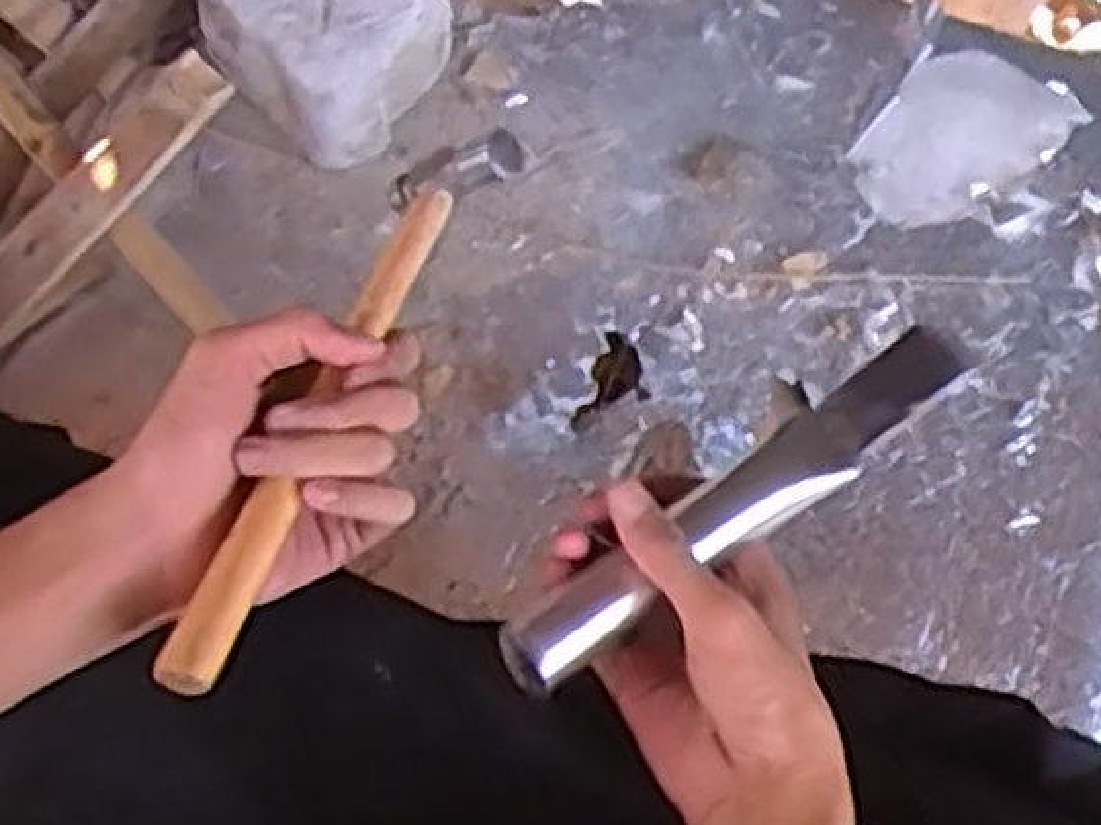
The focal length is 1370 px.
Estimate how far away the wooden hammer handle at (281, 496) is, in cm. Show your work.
Endpoints: (448, 191), (174, 691)
Real size ≈ 22.8 cm
Size in the image = √((448 - 174)² + (691 - 191)²) = 570 px
Depth = focal length · real size / size in the image = 1370 · 22.8 / 570 = 54.8 cm
